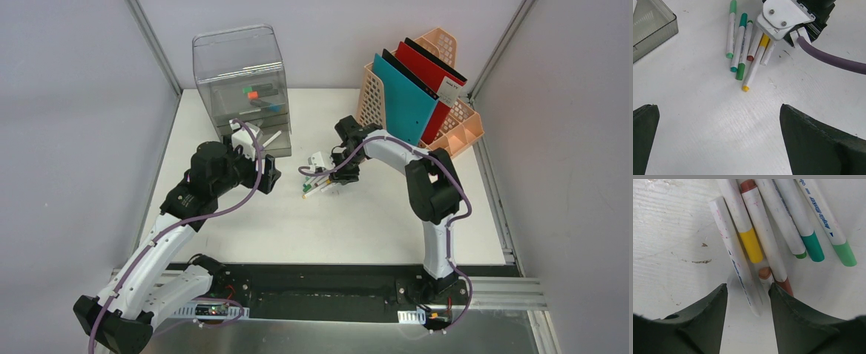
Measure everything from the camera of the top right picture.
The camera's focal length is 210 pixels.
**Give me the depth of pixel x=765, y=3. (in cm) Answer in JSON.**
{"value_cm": 30.0}

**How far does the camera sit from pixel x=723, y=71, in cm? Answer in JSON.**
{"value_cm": 39.1}

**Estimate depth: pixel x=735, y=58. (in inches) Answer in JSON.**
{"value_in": 15.5}

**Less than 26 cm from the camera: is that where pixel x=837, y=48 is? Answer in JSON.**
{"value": false}

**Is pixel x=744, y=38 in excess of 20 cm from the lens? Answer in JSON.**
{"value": true}

